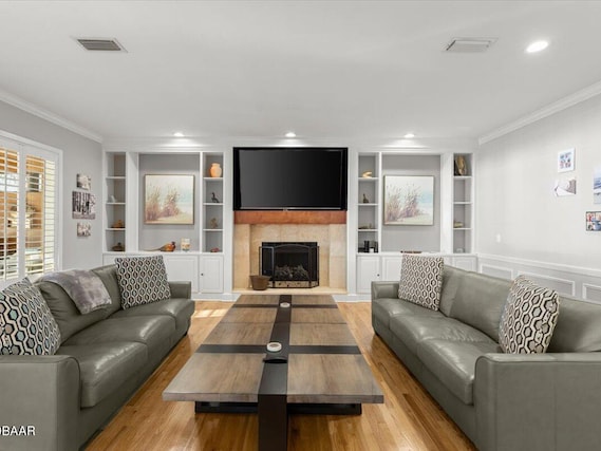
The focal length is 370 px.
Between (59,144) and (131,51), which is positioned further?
(59,144)

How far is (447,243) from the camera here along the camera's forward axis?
621 centimetres

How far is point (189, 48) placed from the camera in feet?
9.37

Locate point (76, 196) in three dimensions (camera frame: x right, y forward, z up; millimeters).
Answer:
(-3222, 5206, 410)

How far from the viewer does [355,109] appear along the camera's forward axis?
14.6ft

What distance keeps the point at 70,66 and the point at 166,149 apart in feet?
9.24

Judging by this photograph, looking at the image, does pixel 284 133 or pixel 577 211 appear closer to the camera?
pixel 577 211

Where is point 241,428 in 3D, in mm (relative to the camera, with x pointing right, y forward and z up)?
(-368, 2283, -1258)

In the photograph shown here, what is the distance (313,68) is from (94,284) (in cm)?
264

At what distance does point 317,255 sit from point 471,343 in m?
3.87

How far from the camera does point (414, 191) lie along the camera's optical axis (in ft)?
21.0

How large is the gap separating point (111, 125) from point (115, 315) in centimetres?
304

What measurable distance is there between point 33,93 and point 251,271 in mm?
3917

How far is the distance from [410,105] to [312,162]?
79.5 inches

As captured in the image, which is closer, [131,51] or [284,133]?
[131,51]

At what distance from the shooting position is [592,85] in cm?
375

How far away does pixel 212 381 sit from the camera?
1849 mm

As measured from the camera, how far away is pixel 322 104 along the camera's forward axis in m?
4.23

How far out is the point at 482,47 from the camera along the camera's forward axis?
291 centimetres

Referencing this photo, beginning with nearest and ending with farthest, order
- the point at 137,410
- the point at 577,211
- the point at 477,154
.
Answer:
the point at 137,410, the point at 577,211, the point at 477,154

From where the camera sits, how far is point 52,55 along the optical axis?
2982 mm

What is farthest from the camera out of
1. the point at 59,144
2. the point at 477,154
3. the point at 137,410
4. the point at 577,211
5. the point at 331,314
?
the point at 477,154

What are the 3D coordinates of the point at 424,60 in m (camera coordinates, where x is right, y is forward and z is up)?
(1.04, 3.15, 1.38)
